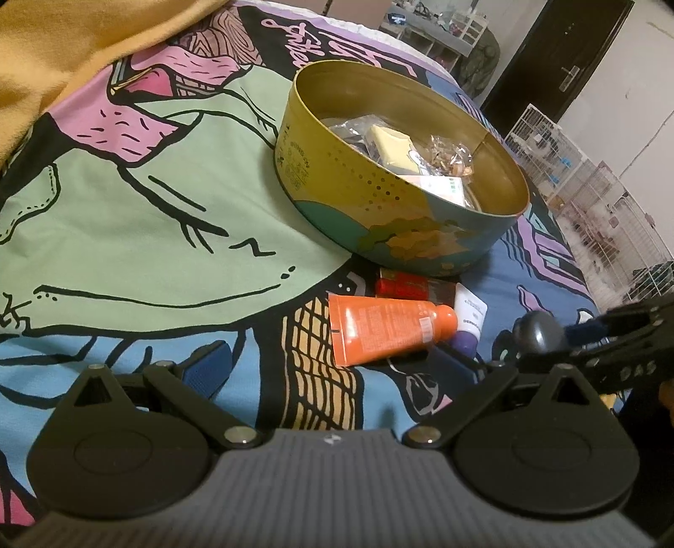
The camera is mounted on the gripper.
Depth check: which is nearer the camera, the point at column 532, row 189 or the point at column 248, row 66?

point at column 248, row 66

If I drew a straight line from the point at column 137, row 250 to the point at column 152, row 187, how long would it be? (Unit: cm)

5.5

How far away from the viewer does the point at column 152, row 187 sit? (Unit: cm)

20.5

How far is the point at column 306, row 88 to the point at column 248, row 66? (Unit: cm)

16.7

